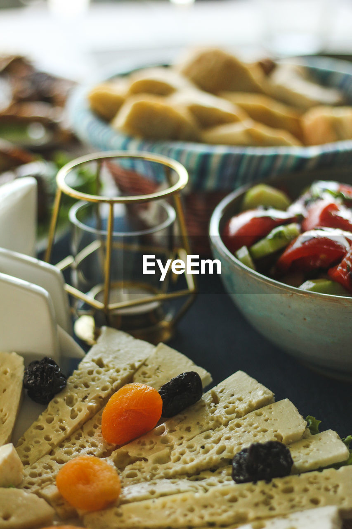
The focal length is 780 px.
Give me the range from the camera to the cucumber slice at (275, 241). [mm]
Approximately 511 mm.
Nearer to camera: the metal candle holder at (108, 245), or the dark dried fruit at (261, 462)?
The dark dried fruit.
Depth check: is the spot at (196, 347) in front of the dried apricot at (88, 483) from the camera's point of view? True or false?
False.
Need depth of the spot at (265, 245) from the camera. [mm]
Approximately 511 mm.
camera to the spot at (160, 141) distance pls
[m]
Approximately 0.633 m.
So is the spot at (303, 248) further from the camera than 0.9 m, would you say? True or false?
False.
